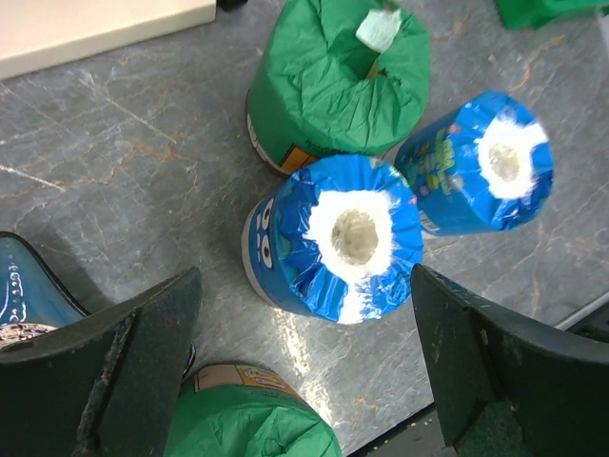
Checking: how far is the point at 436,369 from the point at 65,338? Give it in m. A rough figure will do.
0.11 meters.

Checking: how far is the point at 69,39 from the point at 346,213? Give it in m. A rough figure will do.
0.23 meters.

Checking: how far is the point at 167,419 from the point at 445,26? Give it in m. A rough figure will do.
0.47 meters.

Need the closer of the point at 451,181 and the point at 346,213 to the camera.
The point at 346,213.

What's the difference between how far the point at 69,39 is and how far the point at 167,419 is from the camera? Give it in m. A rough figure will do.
0.15 meters.

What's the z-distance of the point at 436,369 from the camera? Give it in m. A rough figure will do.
0.12 meters.

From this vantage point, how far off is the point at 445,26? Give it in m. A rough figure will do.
0.42 meters.

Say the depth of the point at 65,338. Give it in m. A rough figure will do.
0.08 meters.

